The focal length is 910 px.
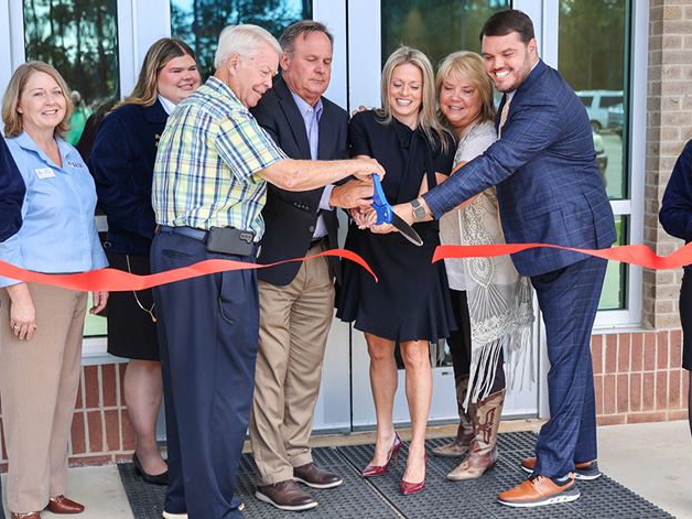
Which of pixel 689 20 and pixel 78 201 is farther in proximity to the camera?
pixel 689 20

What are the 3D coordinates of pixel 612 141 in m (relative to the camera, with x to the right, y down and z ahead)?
(1.50, -0.67, 5.16)

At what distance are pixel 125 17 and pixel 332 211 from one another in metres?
1.43

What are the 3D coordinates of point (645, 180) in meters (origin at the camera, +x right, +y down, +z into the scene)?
(1.68, -0.45, 5.13)

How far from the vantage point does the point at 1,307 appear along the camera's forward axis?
3.61 m

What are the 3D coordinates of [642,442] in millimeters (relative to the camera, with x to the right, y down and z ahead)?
(1565, 965, 4817)

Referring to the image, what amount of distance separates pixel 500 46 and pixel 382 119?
0.59 m

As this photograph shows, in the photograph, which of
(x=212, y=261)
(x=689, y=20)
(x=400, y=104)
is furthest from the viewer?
(x=689, y=20)

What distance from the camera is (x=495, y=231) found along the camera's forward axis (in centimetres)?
416

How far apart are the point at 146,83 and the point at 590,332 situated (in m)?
2.25

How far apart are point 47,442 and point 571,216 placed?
2.40m

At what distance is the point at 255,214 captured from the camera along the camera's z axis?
3.51 m

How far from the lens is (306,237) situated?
3868 millimetres

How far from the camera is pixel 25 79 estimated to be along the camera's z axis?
360 cm

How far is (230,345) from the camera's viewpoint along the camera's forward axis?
344 cm

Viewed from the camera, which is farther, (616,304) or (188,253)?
(616,304)

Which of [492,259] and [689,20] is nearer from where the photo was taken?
[492,259]

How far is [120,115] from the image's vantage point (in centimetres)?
393

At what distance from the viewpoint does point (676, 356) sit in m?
5.15

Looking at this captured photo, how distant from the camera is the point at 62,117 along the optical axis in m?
3.65

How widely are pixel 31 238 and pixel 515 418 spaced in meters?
2.92

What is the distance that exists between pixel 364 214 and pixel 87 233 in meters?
1.16

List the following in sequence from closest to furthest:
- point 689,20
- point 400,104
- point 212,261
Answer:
point 212,261
point 400,104
point 689,20
